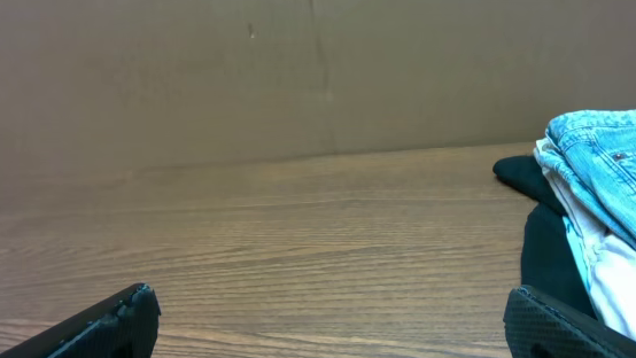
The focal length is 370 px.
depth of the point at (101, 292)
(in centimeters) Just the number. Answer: 42.4
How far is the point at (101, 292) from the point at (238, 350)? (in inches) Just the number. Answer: 8.0
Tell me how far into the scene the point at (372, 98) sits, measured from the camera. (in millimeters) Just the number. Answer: 594
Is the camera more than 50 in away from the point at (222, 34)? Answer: No
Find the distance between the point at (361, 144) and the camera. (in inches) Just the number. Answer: 25.3
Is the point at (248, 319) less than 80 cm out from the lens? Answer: Yes
